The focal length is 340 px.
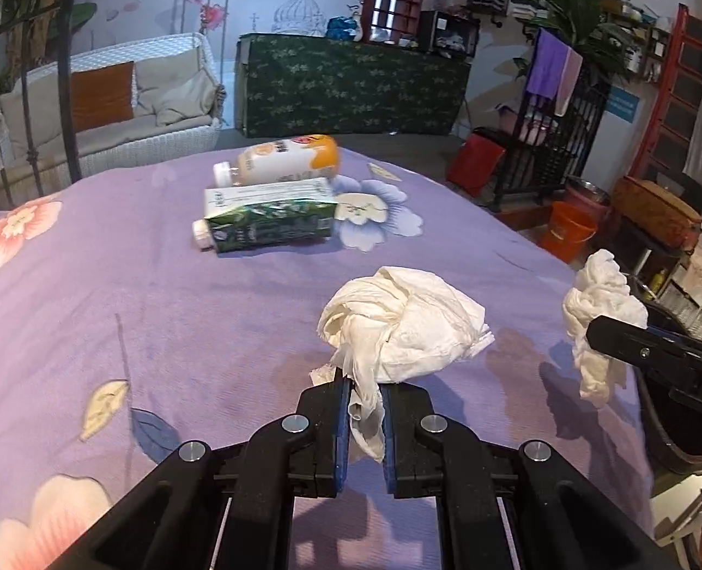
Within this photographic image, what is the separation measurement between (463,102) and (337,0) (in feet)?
4.815

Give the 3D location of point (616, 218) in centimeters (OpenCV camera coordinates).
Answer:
(168.2, -41.7, 161.2)

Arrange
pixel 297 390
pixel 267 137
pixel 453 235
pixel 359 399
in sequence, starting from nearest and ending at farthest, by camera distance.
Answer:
pixel 359 399
pixel 297 390
pixel 453 235
pixel 267 137

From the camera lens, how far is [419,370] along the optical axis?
0.108 metres

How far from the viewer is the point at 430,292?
0.131 metres

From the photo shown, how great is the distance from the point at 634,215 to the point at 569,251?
441mm

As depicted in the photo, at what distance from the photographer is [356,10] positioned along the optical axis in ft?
6.845

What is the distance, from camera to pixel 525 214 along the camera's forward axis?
5.702 feet

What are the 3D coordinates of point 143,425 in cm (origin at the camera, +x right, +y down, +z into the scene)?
(-12.7, 8.6, 16.3)

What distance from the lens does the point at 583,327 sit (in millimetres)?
148

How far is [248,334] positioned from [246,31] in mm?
2626

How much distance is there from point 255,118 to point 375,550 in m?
2.377

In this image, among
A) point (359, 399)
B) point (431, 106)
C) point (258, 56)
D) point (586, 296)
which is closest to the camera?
point (359, 399)

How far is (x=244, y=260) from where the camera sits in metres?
0.298

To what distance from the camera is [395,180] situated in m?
0.435

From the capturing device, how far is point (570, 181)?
1.748m

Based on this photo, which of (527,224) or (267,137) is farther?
(267,137)

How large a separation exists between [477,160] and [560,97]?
1.998ft

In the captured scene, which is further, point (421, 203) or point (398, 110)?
point (398, 110)

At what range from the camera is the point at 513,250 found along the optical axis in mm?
340

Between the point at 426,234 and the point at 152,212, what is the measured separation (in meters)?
0.311

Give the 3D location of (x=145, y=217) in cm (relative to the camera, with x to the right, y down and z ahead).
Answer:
(-23.0, -7.4, 31.7)

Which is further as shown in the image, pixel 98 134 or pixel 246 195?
pixel 98 134
